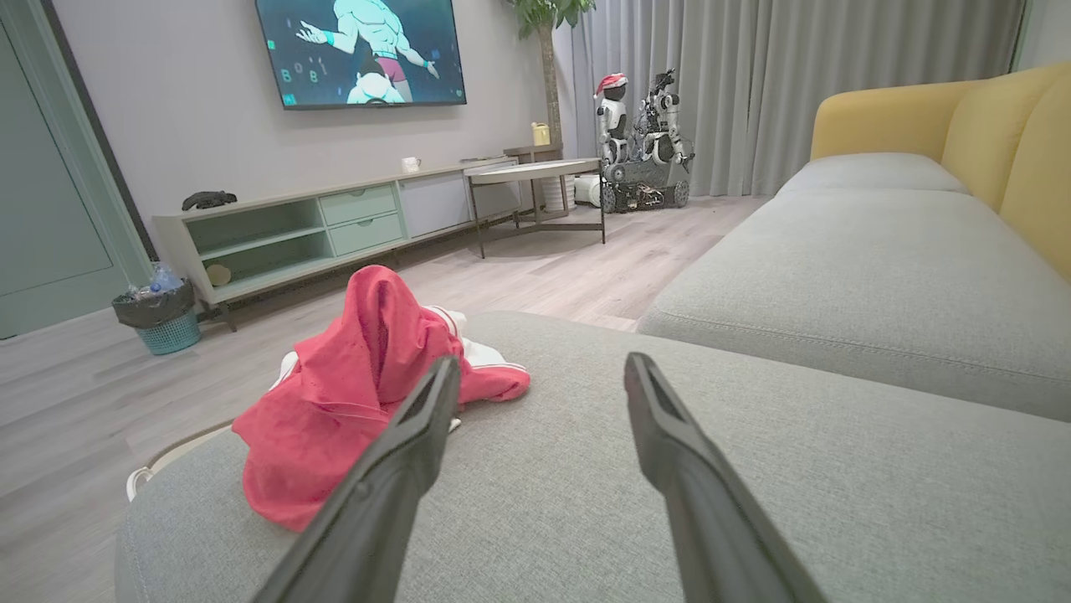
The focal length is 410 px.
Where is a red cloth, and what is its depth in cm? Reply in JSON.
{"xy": [392, 340], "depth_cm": 31.2}
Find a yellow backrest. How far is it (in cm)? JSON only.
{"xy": [991, 115], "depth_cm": 120.3}
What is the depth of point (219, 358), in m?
1.520
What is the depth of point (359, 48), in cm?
216.6
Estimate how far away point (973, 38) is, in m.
2.250
